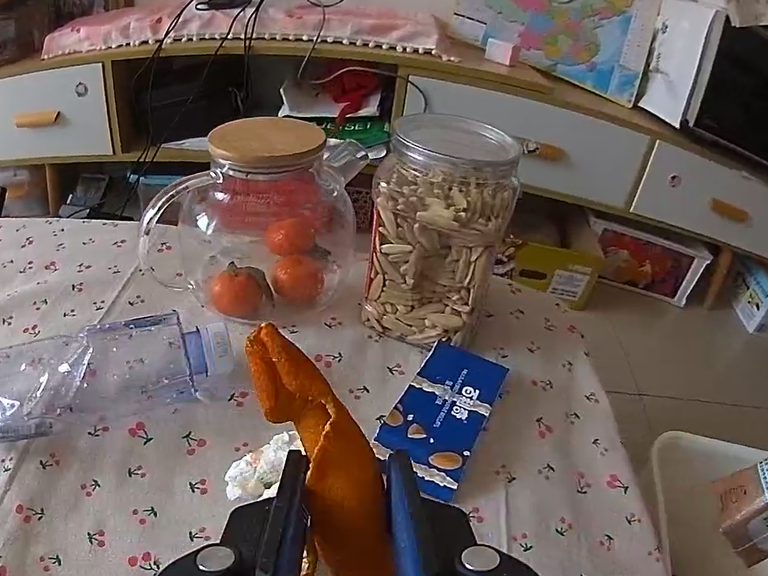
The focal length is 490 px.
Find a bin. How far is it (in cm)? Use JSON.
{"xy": [681, 496], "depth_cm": 42.7}
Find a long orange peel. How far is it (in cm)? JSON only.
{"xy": [325, 449], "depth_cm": 11.1}
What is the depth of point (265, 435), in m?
0.29
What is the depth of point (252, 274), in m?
0.34
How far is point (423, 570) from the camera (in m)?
0.07
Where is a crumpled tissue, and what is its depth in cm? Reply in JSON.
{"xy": [259, 469], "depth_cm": 25.0}
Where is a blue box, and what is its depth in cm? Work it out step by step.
Location: (442, 417)
Opposite edges: (397, 401), (479, 437)
Span in the image = sqrt((479 - 397)**2 + (437 - 401)**2) = 90 px
Actual span ~ 5.5 cm
Distance from the camera = focal length * actual span / span in the image = 490 * 5.5 / 90 = 29.9 cm
